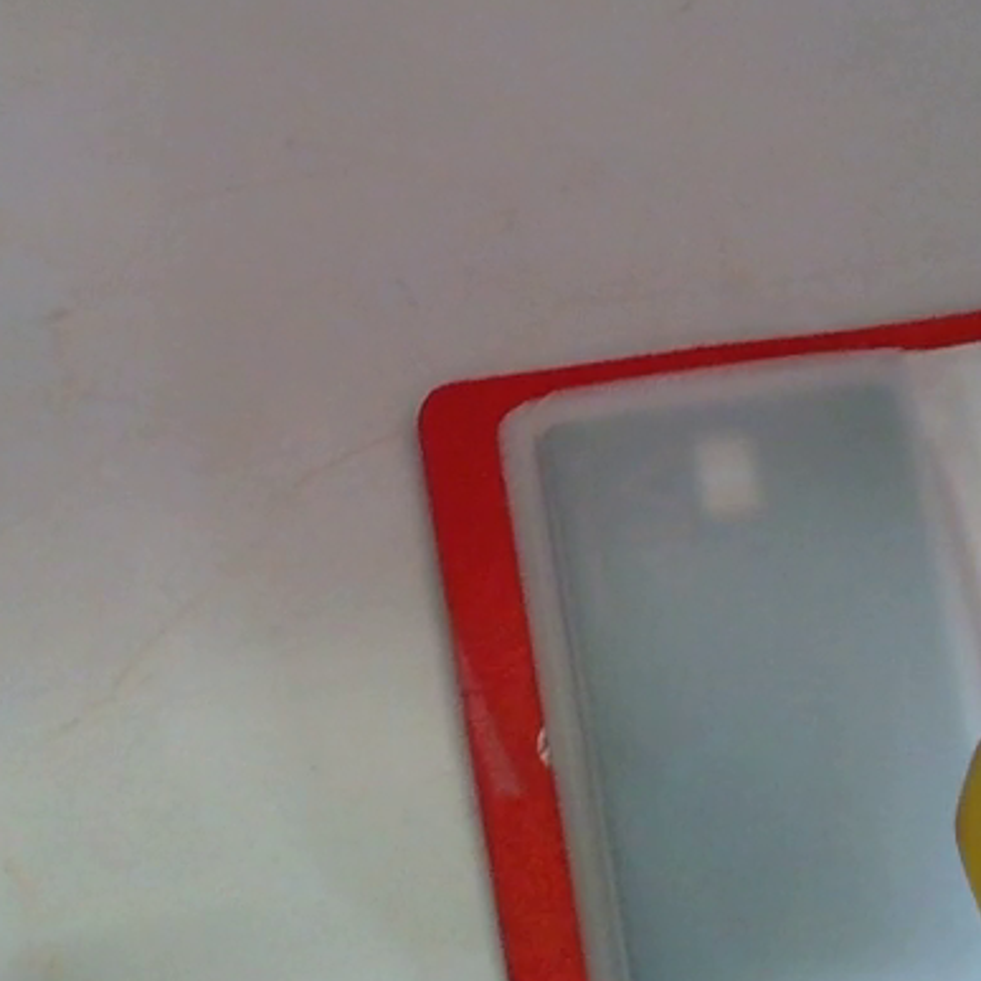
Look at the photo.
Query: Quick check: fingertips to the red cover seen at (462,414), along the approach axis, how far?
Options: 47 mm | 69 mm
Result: 69 mm
